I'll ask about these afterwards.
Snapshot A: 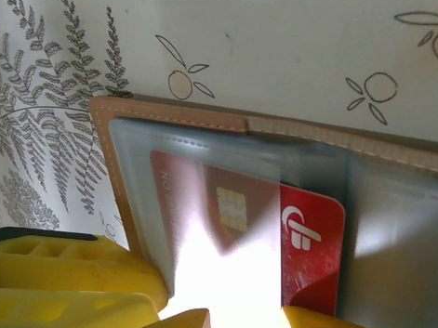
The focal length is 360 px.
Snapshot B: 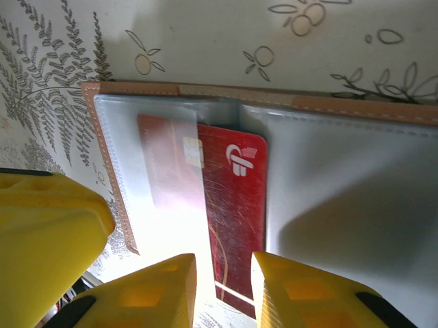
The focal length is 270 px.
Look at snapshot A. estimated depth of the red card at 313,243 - 7.6 cm
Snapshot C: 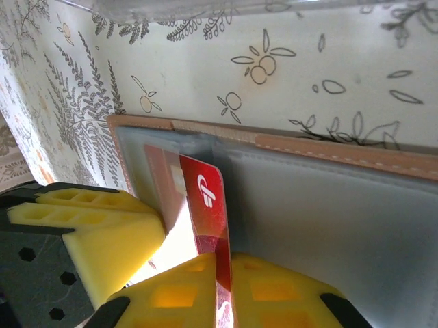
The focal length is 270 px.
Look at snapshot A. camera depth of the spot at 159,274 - 12.8 cm
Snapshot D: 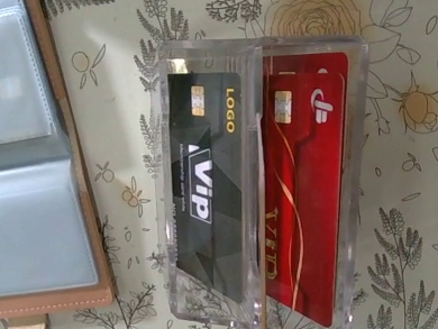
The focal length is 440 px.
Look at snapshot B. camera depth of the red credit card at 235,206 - 9.3 cm
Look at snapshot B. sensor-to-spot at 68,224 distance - 8.2 cm
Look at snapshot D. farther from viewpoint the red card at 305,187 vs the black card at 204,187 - the black card
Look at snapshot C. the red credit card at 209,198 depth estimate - 9.0 cm
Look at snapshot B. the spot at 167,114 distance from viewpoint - 9.3 cm
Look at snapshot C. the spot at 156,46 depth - 9.7 cm
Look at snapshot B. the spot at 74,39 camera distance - 12.3 cm
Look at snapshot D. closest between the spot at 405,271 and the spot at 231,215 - the spot at 231,215
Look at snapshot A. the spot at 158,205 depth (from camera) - 11.1 cm
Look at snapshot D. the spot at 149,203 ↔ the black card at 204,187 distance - 5.0 cm
